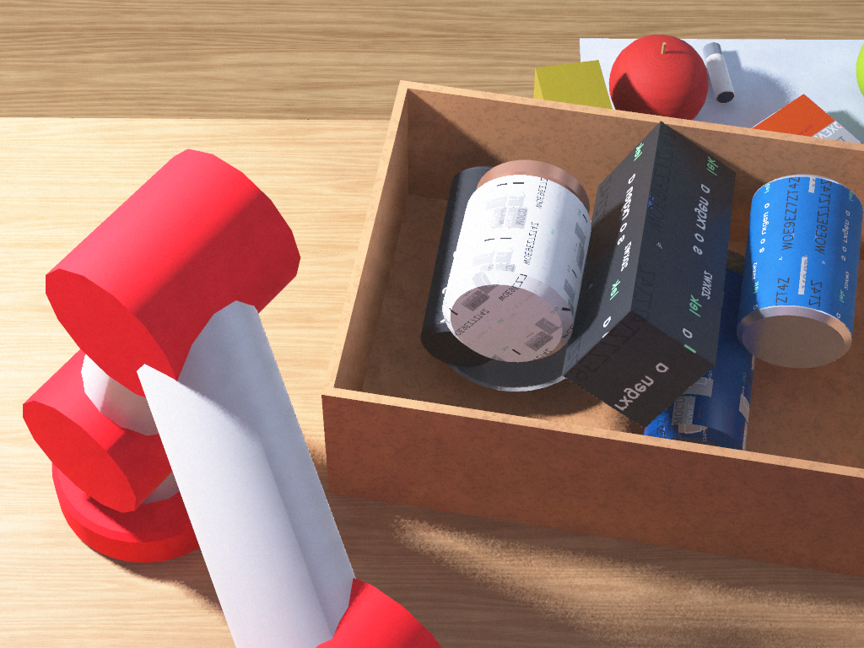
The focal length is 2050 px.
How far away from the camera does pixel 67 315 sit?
1.108 m

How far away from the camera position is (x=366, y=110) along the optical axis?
98.24 inches

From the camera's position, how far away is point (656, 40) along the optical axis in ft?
4.926

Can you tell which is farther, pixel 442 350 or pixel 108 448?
pixel 442 350

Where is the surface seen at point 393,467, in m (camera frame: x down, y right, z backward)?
(0.092, -0.025, -1.317)

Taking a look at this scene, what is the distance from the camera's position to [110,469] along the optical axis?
1235mm

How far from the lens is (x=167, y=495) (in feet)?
4.307

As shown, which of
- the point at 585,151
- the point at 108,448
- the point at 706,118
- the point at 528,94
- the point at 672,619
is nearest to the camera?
the point at 108,448

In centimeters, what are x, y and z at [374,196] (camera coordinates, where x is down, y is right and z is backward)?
(-8.4, -3.8, -134.9)

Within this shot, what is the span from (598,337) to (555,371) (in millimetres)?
152

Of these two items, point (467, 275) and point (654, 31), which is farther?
point (654, 31)

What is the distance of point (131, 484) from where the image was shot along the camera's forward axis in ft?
4.046

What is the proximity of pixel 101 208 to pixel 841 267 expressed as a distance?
534mm

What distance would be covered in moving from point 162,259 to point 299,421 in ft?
1.136

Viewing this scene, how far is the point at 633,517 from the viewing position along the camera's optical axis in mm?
1315

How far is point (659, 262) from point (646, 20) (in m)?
1.355

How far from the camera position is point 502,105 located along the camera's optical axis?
4.592 ft
